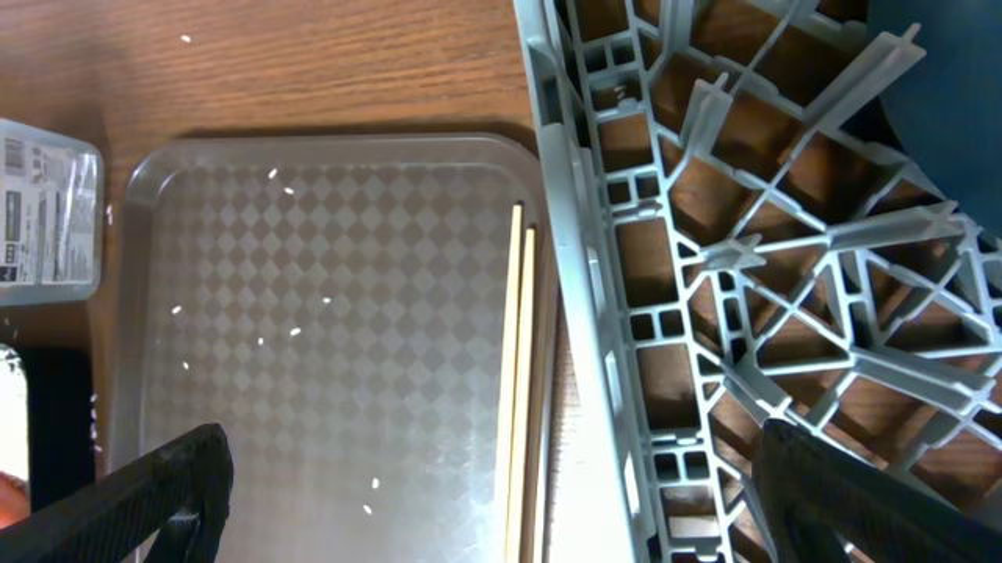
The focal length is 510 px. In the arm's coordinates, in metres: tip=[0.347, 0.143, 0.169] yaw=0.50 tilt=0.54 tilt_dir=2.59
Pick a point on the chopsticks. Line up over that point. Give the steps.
Chopsticks: at (522, 376)
Spot straight below the gripper: (595, 358)
Offset right in the picture ≈ -0.038 m
Offset up in the picture ≈ -0.011 m
Picture right, in the arm's axes = (cos(yaw), sin(yaw)) = (cos(0.50), sin(0.50)) = (0.878, 0.479)
Picture up, in the arm's axes = (-sin(yaw), cos(yaw)) = (-0.479, 0.878)
Move = offset right · picture right + offset up · picture up = -0.038 · (0.878, 0.479) + (-0.011) · (-0.479, 0.878) = (-0.028, -0.028) m
Target = tip + move = (0.347, 0.143) + (-0.028, -0.028) = (0.319, 0.115) m
Distance to move = √((-0.028)² + (-0.028)²) = 0.040 m
Lined up before the move (within 0.02 m)? 0.040 ≥ 0.02, so no
